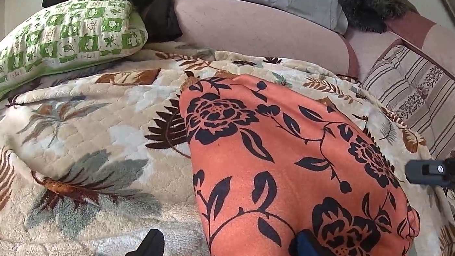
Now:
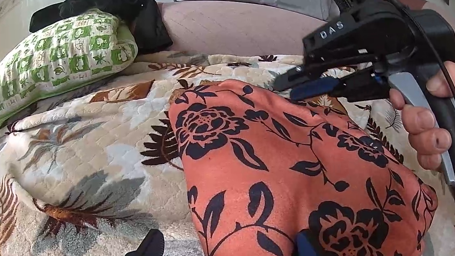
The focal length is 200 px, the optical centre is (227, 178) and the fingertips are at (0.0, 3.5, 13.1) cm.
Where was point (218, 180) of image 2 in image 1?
[225, 166]
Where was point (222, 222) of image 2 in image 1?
[226, 206]
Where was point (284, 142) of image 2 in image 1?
[292, 138]
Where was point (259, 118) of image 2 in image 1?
[269, 113]
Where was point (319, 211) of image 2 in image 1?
[323, 205]
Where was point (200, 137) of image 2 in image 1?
[211, 125]
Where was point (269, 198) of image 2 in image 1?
[272, 187]
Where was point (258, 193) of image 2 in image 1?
[263, 182]
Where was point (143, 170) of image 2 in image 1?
[147, 152]
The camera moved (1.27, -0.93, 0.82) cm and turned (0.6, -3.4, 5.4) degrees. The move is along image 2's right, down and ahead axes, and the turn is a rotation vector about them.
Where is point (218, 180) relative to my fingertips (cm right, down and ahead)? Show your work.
Match in image 1: (225, 166)
Lens distortion: small
Corrected for the turn = (225, 166) rotated by (-0.6, 3.4, -5.4) degrees = (236, 168)
Parallax in x = 236 - 218 = 18 px
Pixels from centre = 236 - 227 = 9 px
Depth = (focal length · move right - pixels from centre · move ahead) / parallax = (200 · 1.27 - 9 · 0.82) / 18 = (254 - 7.38) / 18 = 246.62 / 18 = 13.7 cm
Right of the camera = (x - centre x) · depth / focal length = (218 - 227) · 13.7 / 200 = -0.6 cm
Down from the camera = (y - centre y) · depth / focal length = (180 - 178) · 13.7 / 200 = 0.1 cm
Offset = (right, down, depth) - fingertips = (-0.6, 0.1, 13.7) - (0.0, 3.5, 13.1) = (-0.6, -3.4, 0.6) cm
Between the fingers? no
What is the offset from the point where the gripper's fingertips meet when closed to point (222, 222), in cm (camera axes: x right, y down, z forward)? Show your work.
Match in image 1: (226, 206)
Lens distortion: small
Corrected for the turn = (226, 206) rotated by (-0.6, 3.4, -5.4) degrees = (241, 208)
Parallax in x = 241 - 222 = 19 px
Pixels from centre = 241 - 227 = 14 px
Depth = (focal length · move right - pixels from centre · move ahead) / parallax = (200 · 1.27 - 14 · 0.82) / 19 = (254 - 11.48) / 19 = 242.52 / 19 = 12.8 cm
Right of the camera = (x - centre x) · depth / focal length = (222 - 227) · 12.8 / 200 = -0.3 cm
Down from the camera = (y - centre y) · depth / focal length = (222 - 178) · 12.8 / 200 = 2.8 cm
Offset = (right, down, depth) - fingertips = (-0.3, 2.8, 12.8) - (0.0, 3.5, 13.1) = (-0.3, -0.7, -0.3) cm
Between the fingers? yes
